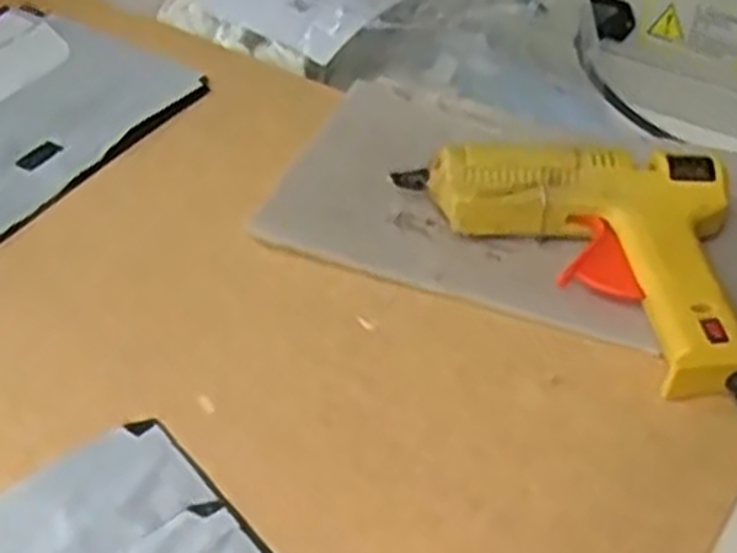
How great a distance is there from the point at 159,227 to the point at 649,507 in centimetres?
31.2

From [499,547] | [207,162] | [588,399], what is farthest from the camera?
[207,162]

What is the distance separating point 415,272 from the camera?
0.544 m

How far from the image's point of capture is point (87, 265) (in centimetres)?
56.3

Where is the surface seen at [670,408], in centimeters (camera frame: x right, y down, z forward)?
(14.6, 6.3, 47.8)

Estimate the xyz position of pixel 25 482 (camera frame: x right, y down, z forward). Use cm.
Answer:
(-15.6, 9.3, 45.8)

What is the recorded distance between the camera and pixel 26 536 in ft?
1.435

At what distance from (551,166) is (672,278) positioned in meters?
0.093

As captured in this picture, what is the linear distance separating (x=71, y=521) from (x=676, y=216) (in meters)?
0.339

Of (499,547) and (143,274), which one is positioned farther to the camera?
(143,274)

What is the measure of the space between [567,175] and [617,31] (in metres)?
0.256

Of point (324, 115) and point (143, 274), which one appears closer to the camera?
point (143, 274)

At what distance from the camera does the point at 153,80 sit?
68.1 cm

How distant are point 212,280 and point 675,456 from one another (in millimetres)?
257

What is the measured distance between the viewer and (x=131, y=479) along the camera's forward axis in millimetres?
454

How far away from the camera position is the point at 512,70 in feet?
2.618

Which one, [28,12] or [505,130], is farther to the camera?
[28,12]

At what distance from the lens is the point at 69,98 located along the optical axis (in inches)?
26.22

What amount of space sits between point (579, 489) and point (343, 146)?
273 millimetres

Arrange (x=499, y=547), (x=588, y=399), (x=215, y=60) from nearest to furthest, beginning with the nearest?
(x=499, y=547)
(x=588, y=399)
(x=215, y=60)

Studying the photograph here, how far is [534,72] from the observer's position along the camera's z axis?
0.796 meters

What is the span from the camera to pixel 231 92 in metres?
0.678

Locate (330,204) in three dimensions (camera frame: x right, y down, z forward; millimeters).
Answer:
(-22, -42, 578)
